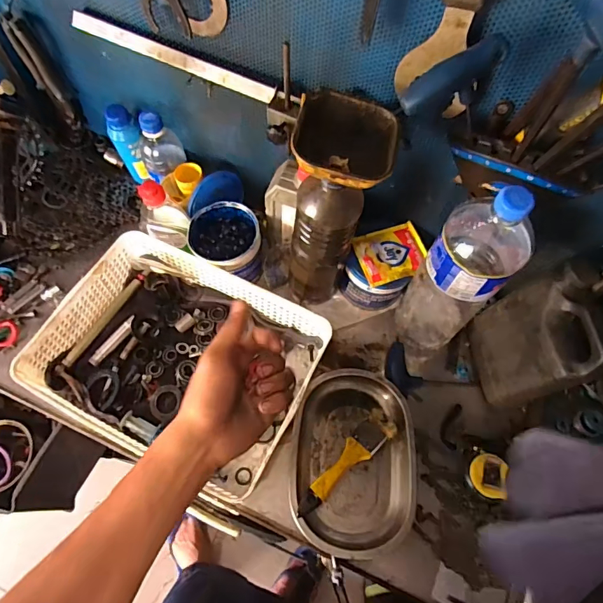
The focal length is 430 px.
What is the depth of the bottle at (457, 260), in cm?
52.2
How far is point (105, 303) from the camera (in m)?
0.541
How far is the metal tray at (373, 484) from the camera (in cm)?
55.6
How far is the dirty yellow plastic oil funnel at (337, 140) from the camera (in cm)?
41.1
